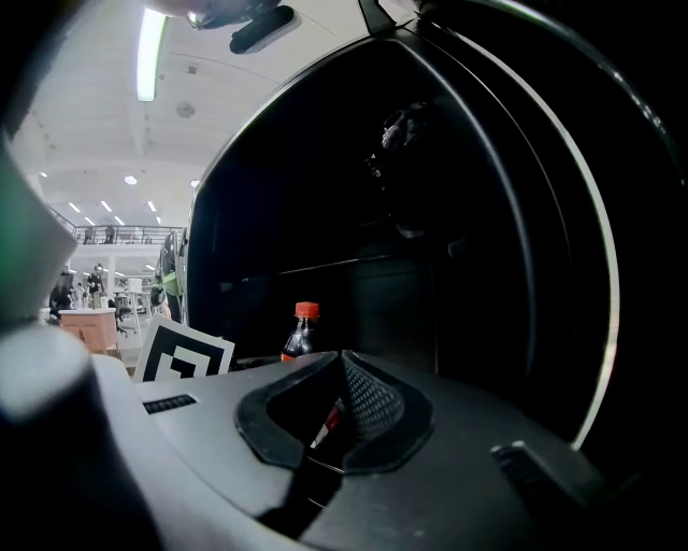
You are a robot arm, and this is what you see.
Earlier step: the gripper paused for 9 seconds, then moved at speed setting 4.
Q1. I want to know how far the spot at pixel <205, 188> is from the camera.
A1. approximately 18.3 cm

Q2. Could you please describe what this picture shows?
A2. A fisheye view from above a gripper shows its dark jaws, a red-capped bottle of dark liquid, a black-and-white square marker and a large dark panel, with a bright indoor space in the background.

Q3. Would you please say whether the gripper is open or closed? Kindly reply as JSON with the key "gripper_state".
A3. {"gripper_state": "open"}

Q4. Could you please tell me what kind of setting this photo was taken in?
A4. It was taken in a large, bright indoor space with ceiling lights and a railed upper level.

Q5. Now find how far the spot at pixel <213, 169> is from the bottle at <302, 333>.
A5. approximately 24.4 cm

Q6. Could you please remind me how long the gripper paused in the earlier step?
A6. 9 seconds

Q7. The spot at pixel <223, 181> or the spot at pixel <227, 150>, which one's closer?
A7. the spot at pixel <227, 150>

